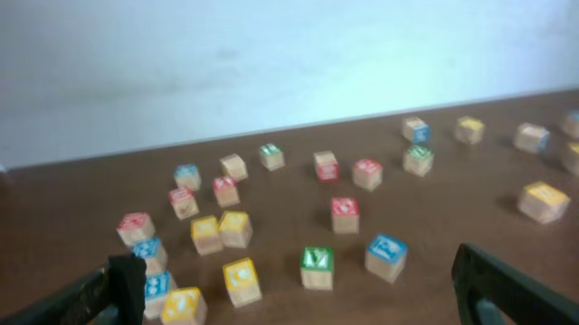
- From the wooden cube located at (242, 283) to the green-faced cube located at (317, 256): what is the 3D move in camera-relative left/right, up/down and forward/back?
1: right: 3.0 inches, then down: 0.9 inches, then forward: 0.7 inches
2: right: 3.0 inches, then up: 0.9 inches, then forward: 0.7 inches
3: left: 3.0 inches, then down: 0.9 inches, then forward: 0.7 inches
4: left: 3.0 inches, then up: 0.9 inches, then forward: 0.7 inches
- 2
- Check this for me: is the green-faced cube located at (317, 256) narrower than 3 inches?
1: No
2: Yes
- 2
